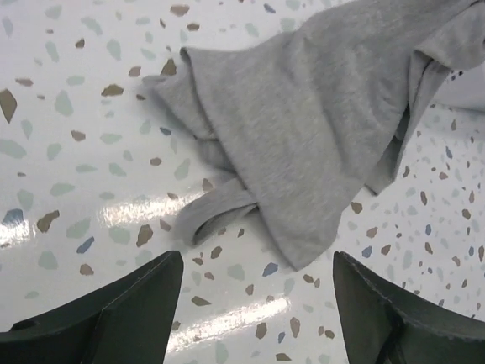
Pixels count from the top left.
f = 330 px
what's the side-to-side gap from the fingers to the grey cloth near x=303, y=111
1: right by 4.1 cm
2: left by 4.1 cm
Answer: 1
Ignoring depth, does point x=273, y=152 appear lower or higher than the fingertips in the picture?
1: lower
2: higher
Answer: 2
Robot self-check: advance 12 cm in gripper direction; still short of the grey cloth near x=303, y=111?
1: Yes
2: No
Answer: 1
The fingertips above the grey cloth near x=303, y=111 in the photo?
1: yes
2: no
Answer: 2
